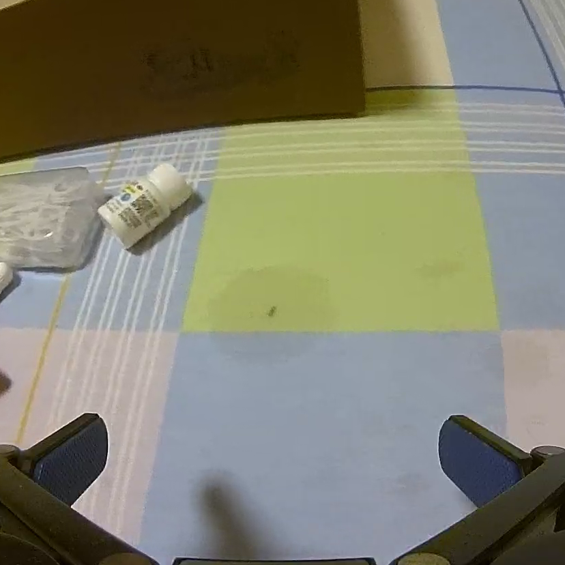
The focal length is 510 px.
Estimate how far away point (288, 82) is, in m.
0.286
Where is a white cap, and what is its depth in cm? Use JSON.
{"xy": [163, 177], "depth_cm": 27.5}
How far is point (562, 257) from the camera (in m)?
0.233
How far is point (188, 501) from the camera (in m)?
0.212
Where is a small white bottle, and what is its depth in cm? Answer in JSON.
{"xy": [144, 205], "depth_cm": 27.0}
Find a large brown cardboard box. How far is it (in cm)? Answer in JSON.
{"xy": [181, 32], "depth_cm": 25.5}
